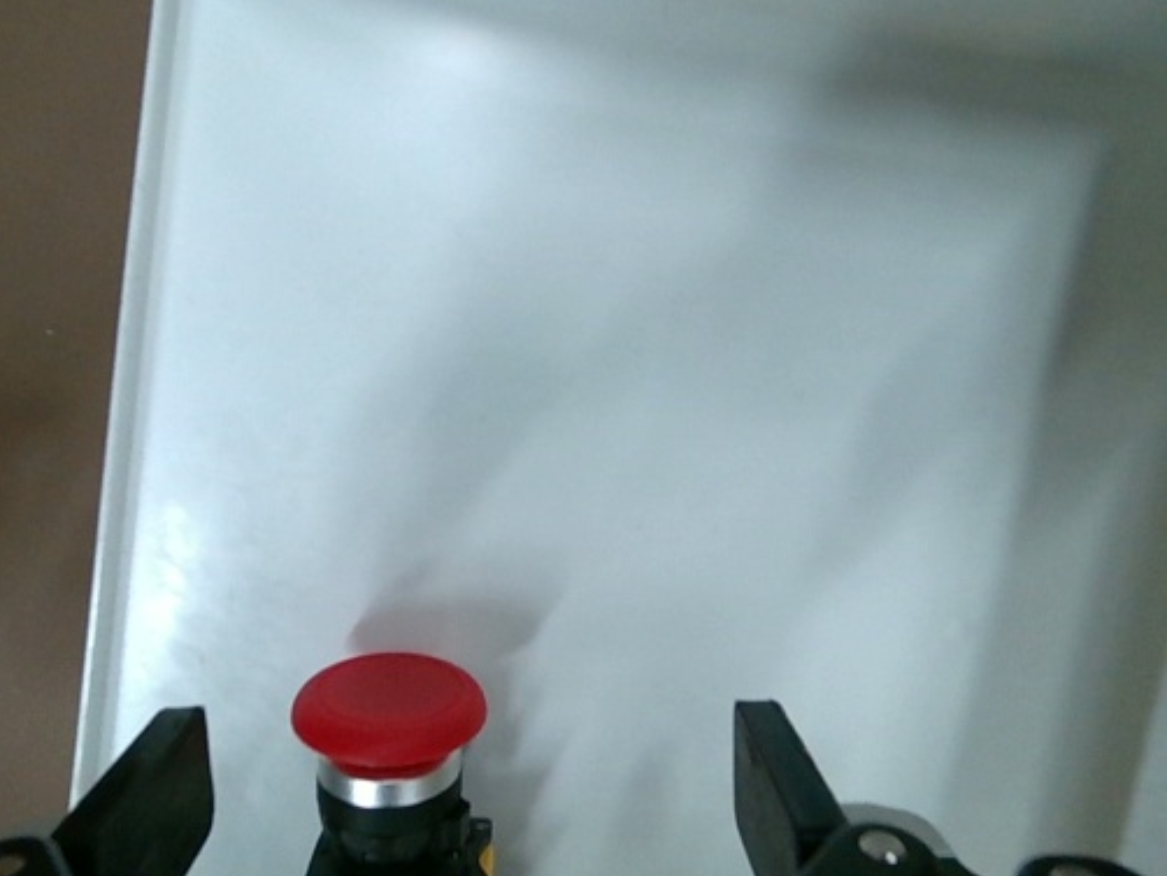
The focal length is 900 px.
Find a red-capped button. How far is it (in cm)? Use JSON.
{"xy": [382, 714], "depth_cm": 18.8}
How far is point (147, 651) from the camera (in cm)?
21.1
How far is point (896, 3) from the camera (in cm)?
18.4
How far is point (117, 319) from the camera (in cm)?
33.0
